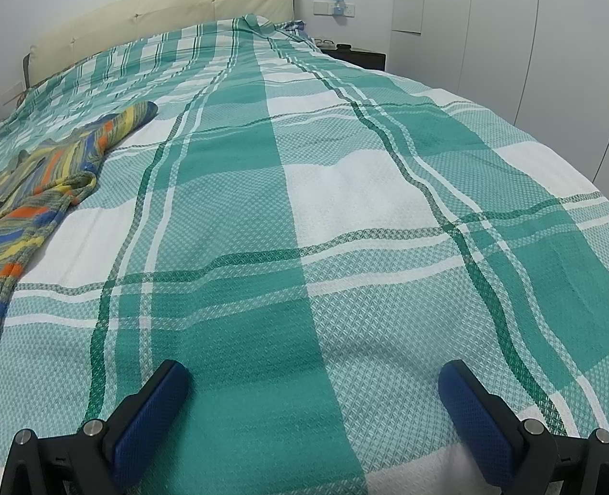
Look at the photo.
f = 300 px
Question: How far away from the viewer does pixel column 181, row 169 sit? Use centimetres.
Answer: ~17.6cm

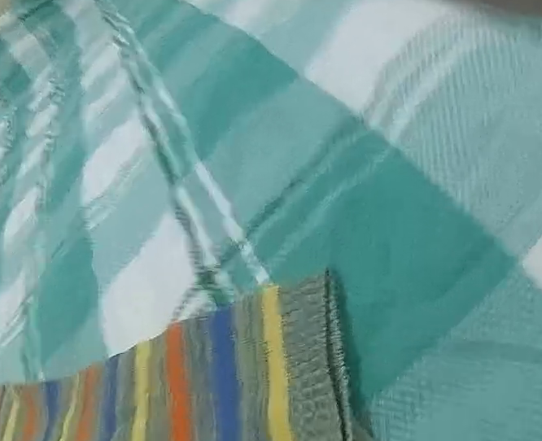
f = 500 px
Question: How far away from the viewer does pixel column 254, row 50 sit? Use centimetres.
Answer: ~29.7cm

